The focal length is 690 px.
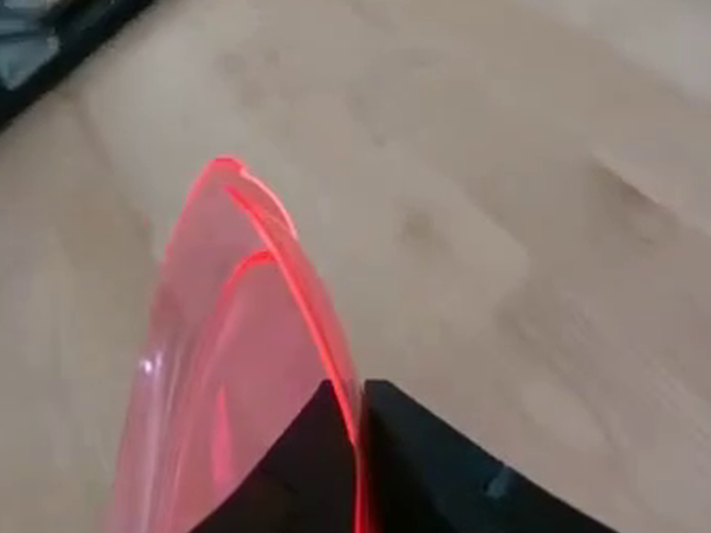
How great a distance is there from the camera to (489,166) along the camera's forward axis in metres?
0.324

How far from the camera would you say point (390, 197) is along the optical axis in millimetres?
334

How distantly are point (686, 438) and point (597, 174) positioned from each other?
11.6 cm

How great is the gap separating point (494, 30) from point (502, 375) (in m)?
0.192

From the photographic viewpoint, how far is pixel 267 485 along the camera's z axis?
0.068 m

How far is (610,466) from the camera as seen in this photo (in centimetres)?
24.0

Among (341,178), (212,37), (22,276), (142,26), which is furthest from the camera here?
(142,26)

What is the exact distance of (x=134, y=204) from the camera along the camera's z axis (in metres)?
0.401

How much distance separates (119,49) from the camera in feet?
1.632

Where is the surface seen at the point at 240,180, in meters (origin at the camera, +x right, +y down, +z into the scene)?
(-0.064, -0.047, 0.375)

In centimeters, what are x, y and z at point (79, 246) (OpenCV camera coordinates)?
(-16.6, -1.2, 39.9)

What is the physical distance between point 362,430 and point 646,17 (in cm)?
31.2

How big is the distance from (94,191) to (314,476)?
0.392 metres

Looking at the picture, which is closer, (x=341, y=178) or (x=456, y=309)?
(x=456, y=309)

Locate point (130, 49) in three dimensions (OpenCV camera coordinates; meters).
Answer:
(-0.165, -0.158, 0.493)

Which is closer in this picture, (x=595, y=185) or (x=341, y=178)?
(x=595, y=185)

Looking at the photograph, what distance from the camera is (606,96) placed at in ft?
1.053

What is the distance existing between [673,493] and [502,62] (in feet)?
0.713

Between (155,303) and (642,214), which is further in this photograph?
(155,303)

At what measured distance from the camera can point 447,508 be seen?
66 millimetres

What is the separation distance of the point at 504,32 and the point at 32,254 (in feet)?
0.993

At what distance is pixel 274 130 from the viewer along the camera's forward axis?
39.0cm

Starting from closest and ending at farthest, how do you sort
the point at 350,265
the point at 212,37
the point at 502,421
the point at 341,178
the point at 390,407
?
1. the point at 390,407
2. the point at 502,421
3. the point at 350,265
4. the point at 341,178
5. the point at 212,37
